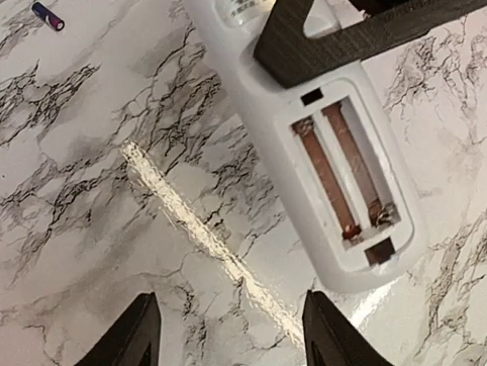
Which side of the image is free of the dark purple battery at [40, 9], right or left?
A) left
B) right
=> B
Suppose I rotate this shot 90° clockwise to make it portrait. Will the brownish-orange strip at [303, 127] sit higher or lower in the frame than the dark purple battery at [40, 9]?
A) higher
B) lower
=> B
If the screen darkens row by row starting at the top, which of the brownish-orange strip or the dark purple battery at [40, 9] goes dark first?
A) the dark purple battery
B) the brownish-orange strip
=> A
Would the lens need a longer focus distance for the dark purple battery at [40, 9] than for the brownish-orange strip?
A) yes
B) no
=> A
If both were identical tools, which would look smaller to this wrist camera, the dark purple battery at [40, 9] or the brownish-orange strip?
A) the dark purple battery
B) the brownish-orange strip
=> A
